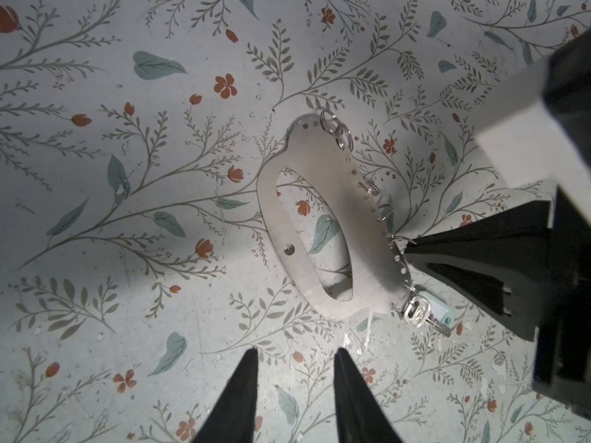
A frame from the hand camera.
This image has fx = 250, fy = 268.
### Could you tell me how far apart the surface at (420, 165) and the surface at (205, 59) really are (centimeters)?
I'd say 19.6cm.

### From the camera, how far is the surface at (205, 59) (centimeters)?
17.8cm or so.

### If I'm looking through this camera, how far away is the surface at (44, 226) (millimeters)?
Looks like 146mm.

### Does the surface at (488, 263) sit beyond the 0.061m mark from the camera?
Yep.

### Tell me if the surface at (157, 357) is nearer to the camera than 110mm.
Nope.

